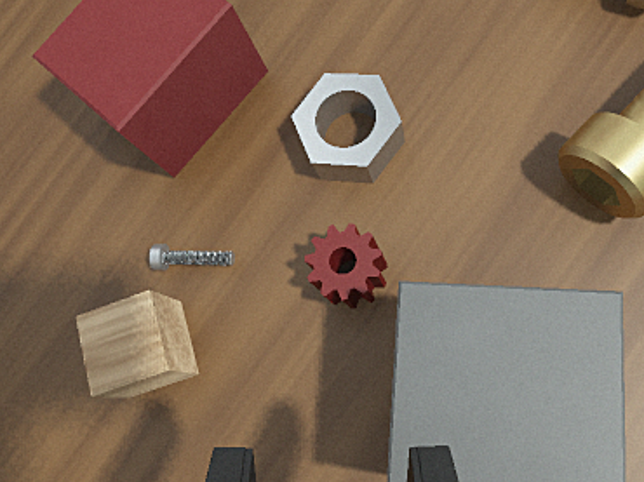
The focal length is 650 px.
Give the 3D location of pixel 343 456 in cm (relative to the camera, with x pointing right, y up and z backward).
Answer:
(0.7, -6.8, -20.4)

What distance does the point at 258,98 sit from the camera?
241 mm

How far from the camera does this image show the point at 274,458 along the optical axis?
20.8cm

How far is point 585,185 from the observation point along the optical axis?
20.2 cm

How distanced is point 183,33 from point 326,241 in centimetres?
7.8

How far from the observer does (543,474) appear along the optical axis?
5.67 inches

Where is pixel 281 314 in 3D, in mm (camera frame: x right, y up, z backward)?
(-14, -25, -219)

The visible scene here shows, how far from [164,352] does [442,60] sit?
0.138 meters

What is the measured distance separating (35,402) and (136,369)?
59mm

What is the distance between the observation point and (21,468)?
0.734ft

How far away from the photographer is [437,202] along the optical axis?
0.218 meters

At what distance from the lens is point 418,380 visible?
0.507 ft

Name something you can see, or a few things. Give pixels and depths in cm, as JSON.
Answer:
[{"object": "bolt", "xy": [169, 256], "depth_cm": 22.5}, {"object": "nut", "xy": [343, 101], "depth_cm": 22.4}, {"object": "gear", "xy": [338, 256], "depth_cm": 20.9}, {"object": "block", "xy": [514, 397], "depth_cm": 14.9}, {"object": "cube", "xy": [136, 345], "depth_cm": 19.8}]

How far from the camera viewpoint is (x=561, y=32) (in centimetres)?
22.4
